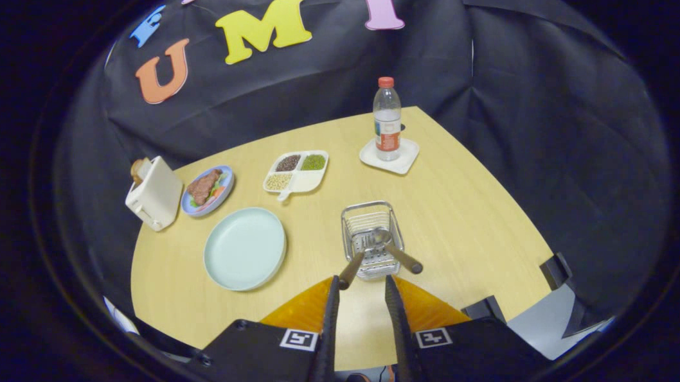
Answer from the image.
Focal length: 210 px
(1) Point (300,198) or point (445,221), farther from camera?
Solution: point (300,198)
(2) Determine whether point (527,185) or point (391,130) is closer to the camera.
Solution: Point (391,130) is closer.
(3) How far off is point (445,221) from point (248,291) (inches)?
Solution: Somewhere around 15.9 inches.
